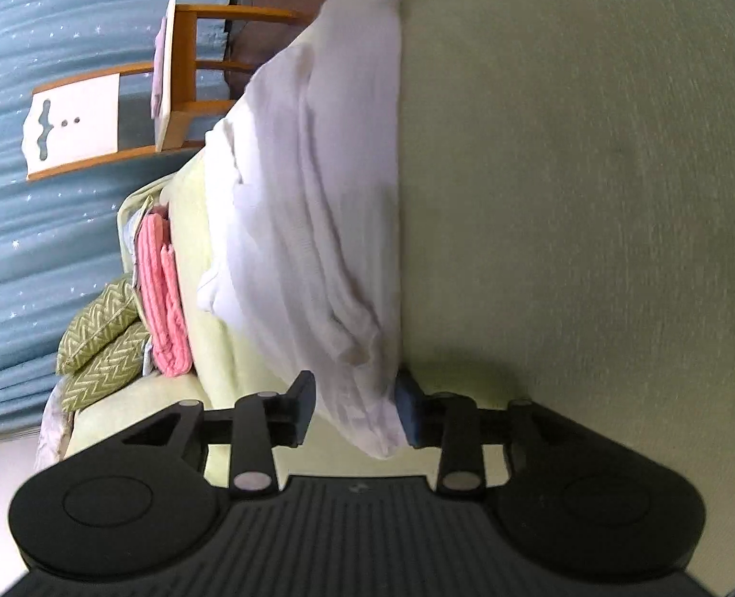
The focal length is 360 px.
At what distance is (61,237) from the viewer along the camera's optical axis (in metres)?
0.995

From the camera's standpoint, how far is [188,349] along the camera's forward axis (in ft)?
2.713

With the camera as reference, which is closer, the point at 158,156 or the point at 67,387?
the point at 67,387

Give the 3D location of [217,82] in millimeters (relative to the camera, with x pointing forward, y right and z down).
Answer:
(1286, -676, -981)

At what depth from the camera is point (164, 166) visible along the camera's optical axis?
1.232m

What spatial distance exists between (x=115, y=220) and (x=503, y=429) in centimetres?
151.1

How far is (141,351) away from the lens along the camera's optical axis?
0.783 m

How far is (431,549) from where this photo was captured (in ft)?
0.138

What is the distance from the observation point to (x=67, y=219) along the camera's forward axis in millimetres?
1004

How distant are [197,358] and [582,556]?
0.858 metres

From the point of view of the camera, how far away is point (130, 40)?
953mm

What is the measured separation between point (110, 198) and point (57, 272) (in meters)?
0.385

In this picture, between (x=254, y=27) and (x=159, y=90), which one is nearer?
(x=159, y=90)

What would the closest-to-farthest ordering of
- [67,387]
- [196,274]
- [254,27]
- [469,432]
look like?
[469,432] → [196,274] → [67,387] → [254,27]

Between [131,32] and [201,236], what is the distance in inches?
55.15

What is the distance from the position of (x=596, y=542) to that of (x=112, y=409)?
97.9 cm

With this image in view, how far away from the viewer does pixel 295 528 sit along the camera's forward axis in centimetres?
4.6

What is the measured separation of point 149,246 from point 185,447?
81.4cm

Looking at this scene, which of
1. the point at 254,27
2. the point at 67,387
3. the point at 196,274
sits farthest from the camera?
the point at 254,27

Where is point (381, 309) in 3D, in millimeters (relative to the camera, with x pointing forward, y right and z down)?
(146, 6, 4)

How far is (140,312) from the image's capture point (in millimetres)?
765

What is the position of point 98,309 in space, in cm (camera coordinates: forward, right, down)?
(75.6, -72.3, 3.4)

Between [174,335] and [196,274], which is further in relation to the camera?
[174,335]
